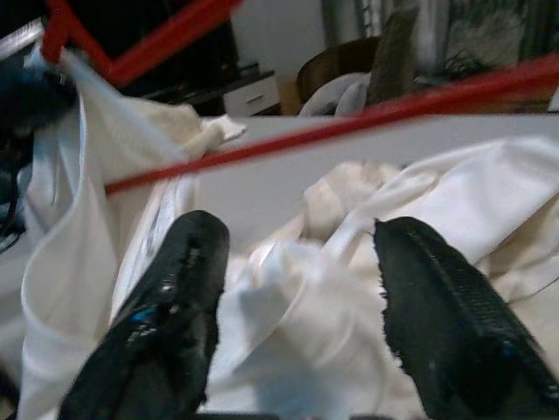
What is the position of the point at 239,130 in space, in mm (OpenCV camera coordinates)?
(-96, -188, 866)

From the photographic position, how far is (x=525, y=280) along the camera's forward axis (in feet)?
0.648

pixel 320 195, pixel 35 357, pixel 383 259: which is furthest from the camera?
pixel 320 195

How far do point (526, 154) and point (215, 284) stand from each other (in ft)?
0.737

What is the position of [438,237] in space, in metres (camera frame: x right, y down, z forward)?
(0.037, 0.007, 0.081)

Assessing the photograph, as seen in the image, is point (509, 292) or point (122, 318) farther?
point (509, 292)

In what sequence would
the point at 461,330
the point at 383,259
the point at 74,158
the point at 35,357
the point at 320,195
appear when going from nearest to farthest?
the point at 461,330 < the point at 383,259 < the point at 35,357 < the point at 74,158 < the point at 320,195

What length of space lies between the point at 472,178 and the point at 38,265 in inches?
9.34

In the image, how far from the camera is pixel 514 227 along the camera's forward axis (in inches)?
7.71

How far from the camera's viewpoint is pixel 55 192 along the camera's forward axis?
0.176m

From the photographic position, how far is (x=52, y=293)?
14.7cm

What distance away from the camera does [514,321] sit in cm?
6.1

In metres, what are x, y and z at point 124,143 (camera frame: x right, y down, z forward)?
(-0.075, -0.031, 0.171)

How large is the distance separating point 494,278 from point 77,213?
9.00 inches

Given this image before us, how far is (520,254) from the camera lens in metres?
0.206

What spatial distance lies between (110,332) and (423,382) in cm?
5.9

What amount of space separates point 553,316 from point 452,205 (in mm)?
76

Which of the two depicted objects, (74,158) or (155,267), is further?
(74,158)

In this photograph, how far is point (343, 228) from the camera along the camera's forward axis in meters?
0.210

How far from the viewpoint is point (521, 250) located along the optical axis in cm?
20.7

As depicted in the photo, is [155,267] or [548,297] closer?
[155,267]

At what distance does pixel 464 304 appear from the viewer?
0.063 meters

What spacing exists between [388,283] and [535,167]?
18.6 centimetres
